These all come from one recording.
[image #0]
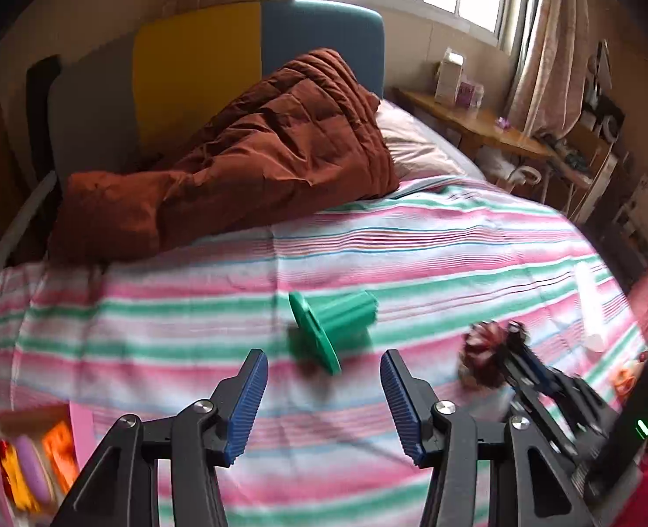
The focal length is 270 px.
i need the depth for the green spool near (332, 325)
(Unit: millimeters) About 191 mm
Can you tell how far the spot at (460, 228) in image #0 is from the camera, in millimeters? About 330 mm
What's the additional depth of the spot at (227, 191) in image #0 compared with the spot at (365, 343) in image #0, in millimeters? About 41 mm
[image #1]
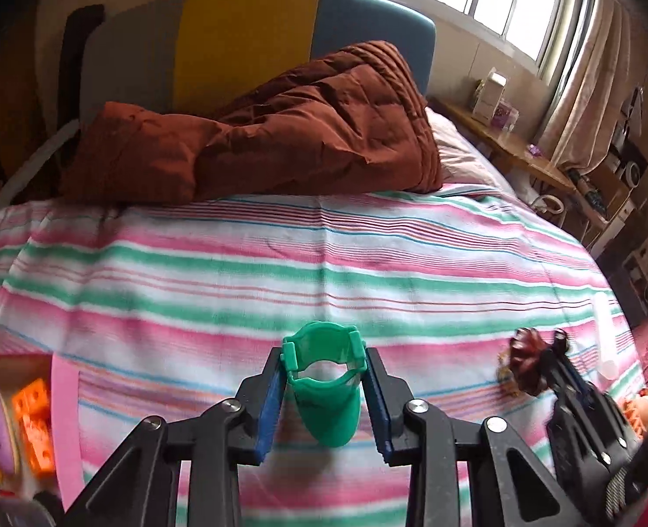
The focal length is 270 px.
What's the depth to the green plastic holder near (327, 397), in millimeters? About 100 mm
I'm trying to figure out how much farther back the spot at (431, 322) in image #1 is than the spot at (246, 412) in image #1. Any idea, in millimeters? About 134 mm
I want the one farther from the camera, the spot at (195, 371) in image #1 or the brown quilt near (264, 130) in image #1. The brown quilt near (264, 130) in image #1
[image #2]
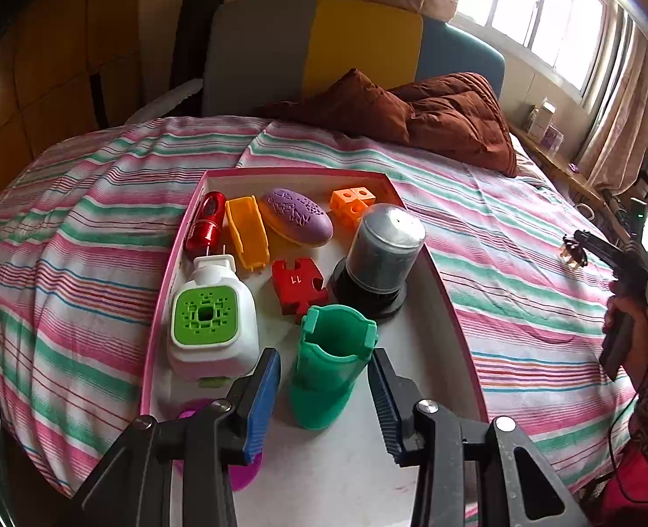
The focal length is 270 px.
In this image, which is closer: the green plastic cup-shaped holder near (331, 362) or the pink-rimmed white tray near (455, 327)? The green plastic cup-shaped holder
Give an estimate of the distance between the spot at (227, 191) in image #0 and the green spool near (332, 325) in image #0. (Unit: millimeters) About 174 mm
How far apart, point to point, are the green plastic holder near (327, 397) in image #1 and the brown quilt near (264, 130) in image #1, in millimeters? About 234 mm
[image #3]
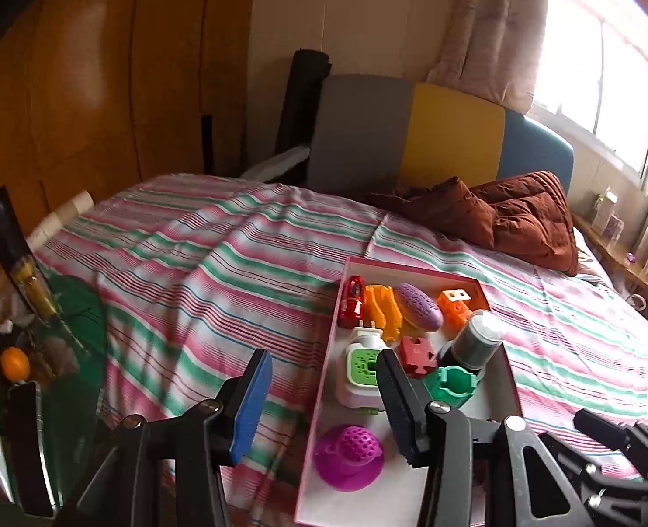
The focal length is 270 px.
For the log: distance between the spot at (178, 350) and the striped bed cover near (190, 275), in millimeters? About 114 mm
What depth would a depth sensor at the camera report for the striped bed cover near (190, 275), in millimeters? About 312 mm
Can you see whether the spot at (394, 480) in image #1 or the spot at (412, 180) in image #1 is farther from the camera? The spot at (412, 180) in image #1
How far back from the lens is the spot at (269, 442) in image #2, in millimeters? About 123 mm
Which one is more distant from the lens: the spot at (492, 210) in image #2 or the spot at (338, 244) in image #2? The spot at (492, 210) in image #2
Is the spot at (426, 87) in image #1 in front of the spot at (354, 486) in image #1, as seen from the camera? Nope
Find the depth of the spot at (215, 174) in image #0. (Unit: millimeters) About 257 mm
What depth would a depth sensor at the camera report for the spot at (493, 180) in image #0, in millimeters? About 783 mm
